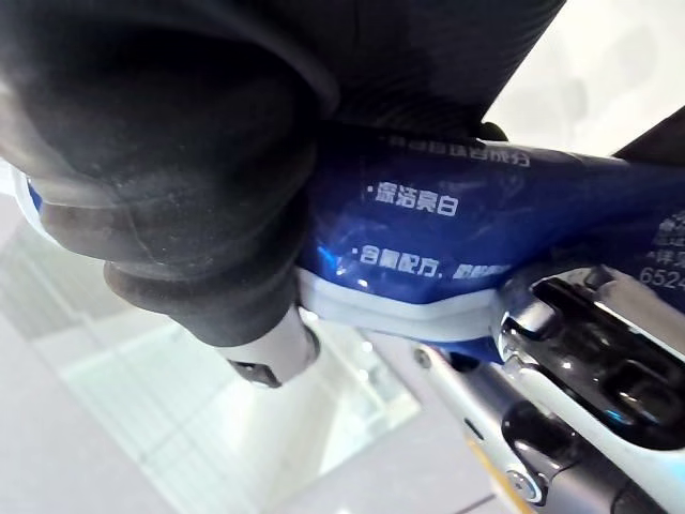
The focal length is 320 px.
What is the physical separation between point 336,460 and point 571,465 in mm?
675

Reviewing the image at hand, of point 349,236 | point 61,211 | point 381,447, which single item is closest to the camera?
point 61,211

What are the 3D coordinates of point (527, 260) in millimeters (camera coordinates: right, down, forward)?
(45, -2, 75)

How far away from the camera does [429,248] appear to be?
0.075 m

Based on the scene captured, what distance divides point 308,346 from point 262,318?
0.123 ft

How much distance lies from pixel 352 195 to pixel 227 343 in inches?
1.90

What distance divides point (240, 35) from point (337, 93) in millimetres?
23

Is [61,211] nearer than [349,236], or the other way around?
[61,211]

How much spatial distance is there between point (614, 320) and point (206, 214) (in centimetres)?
7.8

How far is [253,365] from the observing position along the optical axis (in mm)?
95

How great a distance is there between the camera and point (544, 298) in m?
0.069

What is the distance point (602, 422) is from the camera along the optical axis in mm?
63

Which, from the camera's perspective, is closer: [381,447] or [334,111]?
[334,111]

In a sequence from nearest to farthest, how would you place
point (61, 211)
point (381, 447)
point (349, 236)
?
point (61, 211) < point (349, 236) < point (381, 447)

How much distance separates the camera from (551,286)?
2.66 inches

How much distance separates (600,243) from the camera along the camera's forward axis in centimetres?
7.5

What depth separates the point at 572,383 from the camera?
0.206ft

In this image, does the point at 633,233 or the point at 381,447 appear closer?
the point at 633,233

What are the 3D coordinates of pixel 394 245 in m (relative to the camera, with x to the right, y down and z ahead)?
(0.014, -0.006, 0.075)

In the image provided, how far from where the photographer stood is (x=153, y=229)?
5.5 cm

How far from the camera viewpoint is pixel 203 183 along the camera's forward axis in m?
0.052

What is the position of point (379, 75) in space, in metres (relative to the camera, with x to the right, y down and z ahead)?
(0.009, -0.039, 0.065)
